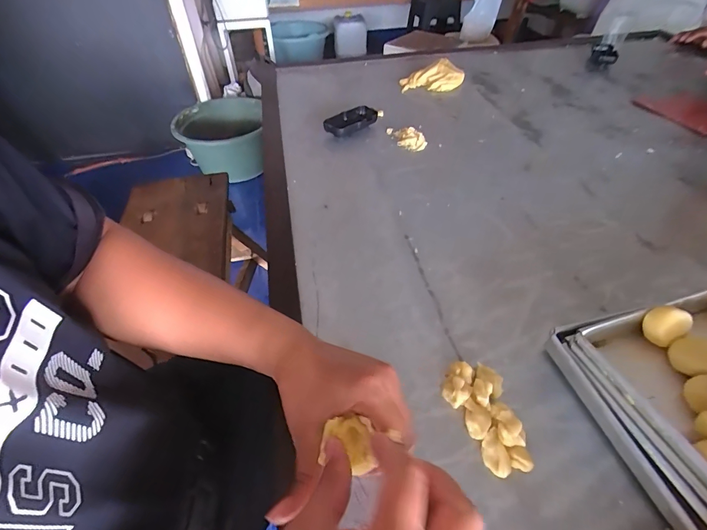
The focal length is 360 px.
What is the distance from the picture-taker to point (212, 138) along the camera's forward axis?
5.797 feet

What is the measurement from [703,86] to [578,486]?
0.89m

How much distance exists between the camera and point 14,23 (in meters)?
1.49

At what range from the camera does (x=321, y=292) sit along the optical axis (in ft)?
1.40

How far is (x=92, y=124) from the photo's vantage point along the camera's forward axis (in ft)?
5.99

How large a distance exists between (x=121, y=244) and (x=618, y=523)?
47.2 centimetres

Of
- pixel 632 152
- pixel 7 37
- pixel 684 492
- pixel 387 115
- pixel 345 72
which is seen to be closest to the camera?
pixel 684 492

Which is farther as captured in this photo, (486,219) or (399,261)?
(486,219)

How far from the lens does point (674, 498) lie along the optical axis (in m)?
0.26

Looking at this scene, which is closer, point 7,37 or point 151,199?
point 151,199

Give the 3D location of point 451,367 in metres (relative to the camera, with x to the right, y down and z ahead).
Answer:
(0.095, 0.099, 0.350)

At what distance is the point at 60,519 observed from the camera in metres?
0.20

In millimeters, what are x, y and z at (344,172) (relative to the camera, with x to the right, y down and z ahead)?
(-16, -163, 632)

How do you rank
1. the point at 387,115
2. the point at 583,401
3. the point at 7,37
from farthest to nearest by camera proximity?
1. the point at 7,37
2. the point at 387,115
3. the point at 583,401

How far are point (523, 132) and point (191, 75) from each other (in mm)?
1782

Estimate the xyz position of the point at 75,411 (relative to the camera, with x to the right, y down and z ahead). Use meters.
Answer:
(-0.170, 0.090, 0.220)

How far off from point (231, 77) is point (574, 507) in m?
2.63

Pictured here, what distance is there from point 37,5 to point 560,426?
87.74 inches

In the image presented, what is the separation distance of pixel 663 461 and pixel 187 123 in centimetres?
213.7

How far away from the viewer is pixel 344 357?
0.987ft

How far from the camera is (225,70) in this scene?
2.33 m

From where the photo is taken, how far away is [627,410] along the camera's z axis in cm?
29.0

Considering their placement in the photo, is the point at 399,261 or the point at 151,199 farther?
the point at 151,199
